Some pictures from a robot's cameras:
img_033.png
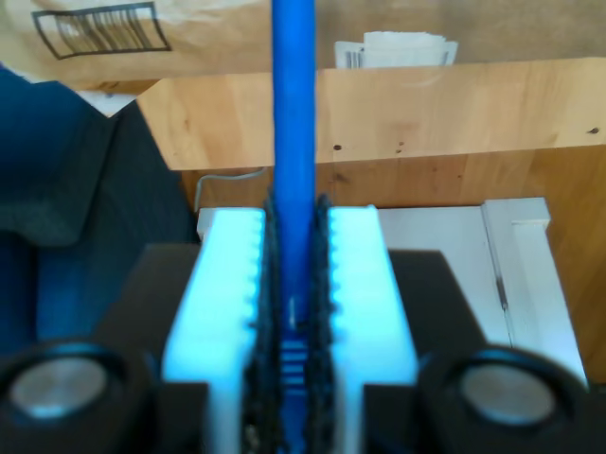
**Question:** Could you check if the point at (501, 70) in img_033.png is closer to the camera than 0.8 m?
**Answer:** Yes

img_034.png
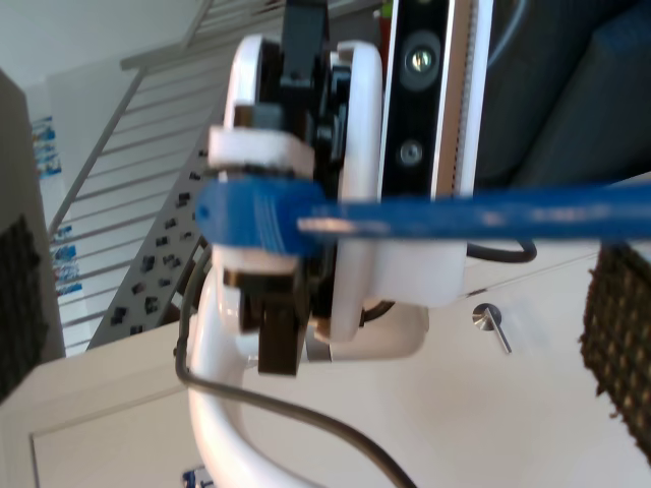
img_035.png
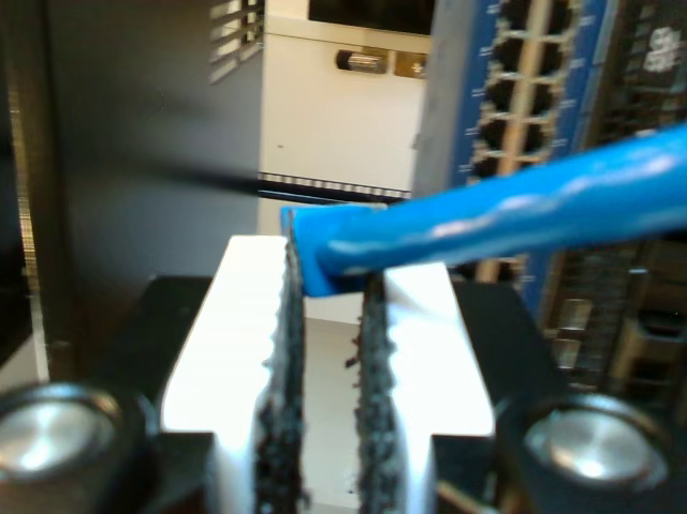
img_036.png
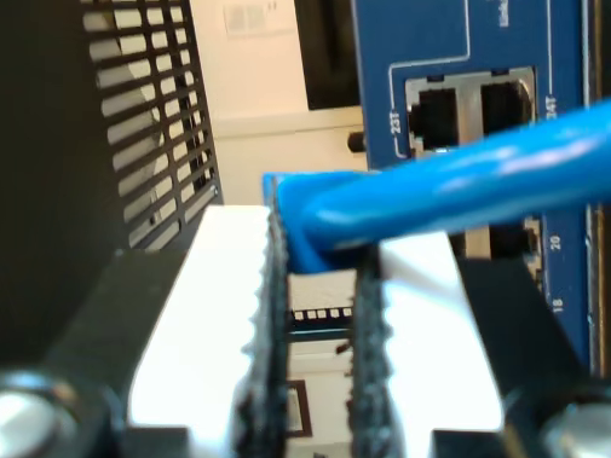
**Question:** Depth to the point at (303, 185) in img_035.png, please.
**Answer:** 0.99 m.

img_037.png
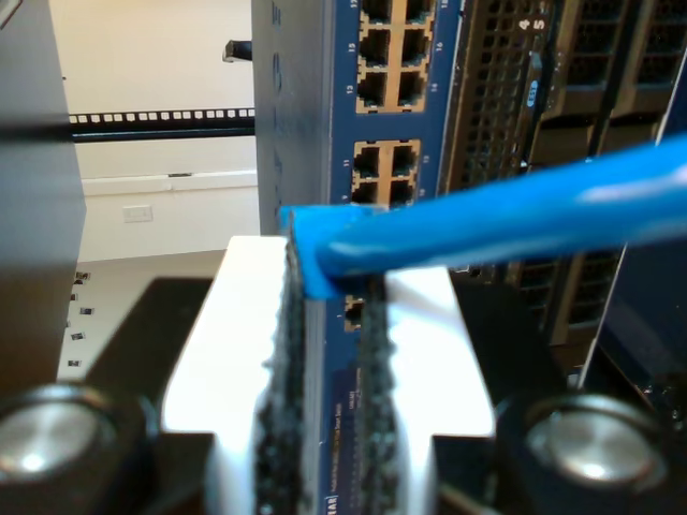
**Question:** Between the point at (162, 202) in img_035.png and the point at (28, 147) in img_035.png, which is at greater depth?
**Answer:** Looks like the point at (162, 202) in img_035.png.

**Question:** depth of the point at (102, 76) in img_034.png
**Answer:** It's roughly 3.41 m from the lens.

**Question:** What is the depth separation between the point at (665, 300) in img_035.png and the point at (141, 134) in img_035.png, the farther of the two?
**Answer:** The point at (141, 134) in img_035.png is 0.10 m farther back.

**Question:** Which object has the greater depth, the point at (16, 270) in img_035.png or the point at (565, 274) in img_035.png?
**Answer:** It would be the point at (16, 270) in img_035.png.

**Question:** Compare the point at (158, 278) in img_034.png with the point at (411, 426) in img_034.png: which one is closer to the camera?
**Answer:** Closer: the point at (411, 426) in img_034.png

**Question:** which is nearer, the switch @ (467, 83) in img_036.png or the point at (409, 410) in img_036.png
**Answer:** The point at (409, 410) in img_036.png is nearer.

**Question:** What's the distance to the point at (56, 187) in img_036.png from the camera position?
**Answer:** 0.34 m, roughly.

